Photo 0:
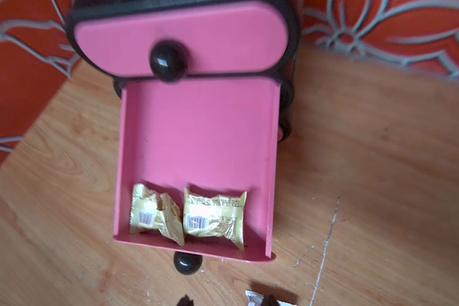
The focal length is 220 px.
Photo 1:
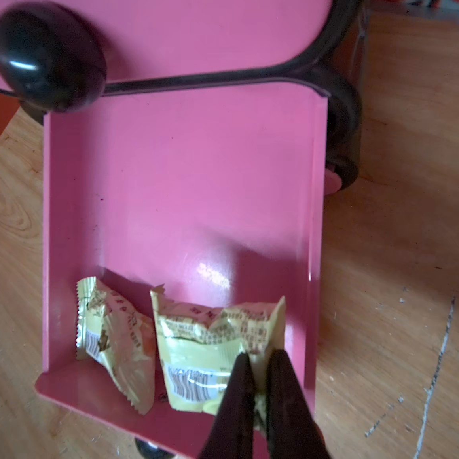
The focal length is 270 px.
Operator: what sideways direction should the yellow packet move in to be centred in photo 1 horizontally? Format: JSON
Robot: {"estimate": "right"}
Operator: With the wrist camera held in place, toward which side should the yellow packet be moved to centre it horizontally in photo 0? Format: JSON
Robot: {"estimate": "right"}
